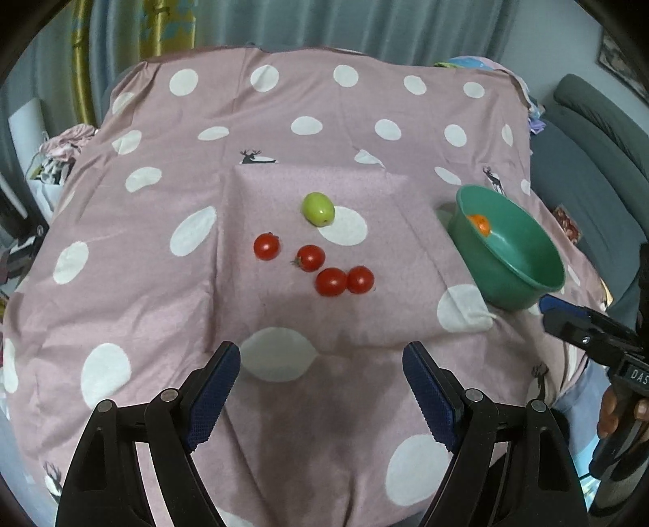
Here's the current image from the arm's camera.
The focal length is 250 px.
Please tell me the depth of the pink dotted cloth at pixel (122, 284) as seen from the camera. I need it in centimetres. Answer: 21 centimetres
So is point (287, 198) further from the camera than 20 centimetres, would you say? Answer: Yes
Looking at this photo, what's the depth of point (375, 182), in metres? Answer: 0.36 metres
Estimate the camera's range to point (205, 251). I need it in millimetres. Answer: 225 millimetres
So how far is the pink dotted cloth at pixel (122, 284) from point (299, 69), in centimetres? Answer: 57 centimetres
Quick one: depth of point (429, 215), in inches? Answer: 12 inches
